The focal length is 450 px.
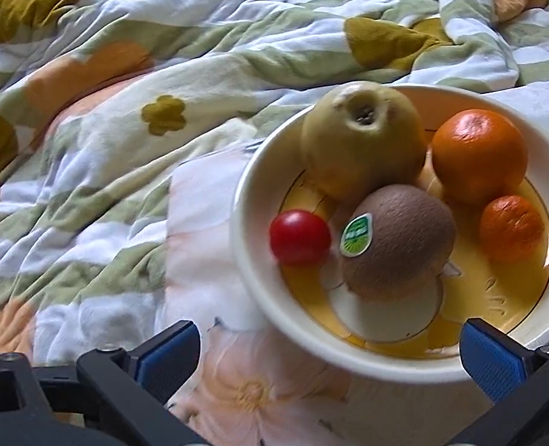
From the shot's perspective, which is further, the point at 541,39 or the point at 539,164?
the point at 541,39

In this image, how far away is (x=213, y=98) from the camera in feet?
2.06

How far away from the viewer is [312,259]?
0.750 ft

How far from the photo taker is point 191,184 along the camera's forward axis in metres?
0.30

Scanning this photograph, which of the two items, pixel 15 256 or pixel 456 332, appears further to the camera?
pixel 15 256

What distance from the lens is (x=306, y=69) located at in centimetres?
64.4

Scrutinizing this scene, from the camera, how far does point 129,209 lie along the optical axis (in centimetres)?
57.3

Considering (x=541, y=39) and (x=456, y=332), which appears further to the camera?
(x=541, y=39)

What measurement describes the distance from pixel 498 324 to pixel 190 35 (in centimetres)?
72.8

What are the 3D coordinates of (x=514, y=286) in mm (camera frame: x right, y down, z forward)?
(122, 33, 207)

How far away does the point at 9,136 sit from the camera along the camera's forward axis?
0.69 m

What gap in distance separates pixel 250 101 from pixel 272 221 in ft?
1.43

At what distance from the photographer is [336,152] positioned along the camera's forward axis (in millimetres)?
228

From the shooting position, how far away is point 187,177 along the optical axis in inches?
12.09

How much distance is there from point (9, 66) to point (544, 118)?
2.995 ft

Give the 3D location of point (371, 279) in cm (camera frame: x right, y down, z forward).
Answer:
(4.3, 2.5, 19.8)

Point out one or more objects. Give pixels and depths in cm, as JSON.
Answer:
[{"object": "kiwi", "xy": [407, 241], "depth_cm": 19.5}, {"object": "crumpled striped floral quilt", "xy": [86, 91], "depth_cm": 70.2}, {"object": "small mandarin", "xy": [510, 227], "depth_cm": 20.0}, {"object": "yellow-green pear", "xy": [359, 138], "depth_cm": 22.1}, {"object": "cherry tomato", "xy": [299, 236], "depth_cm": 22.6}, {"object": "cream bowl", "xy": [262, 284], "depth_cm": 20.8}]

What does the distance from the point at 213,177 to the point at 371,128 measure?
0.398ft
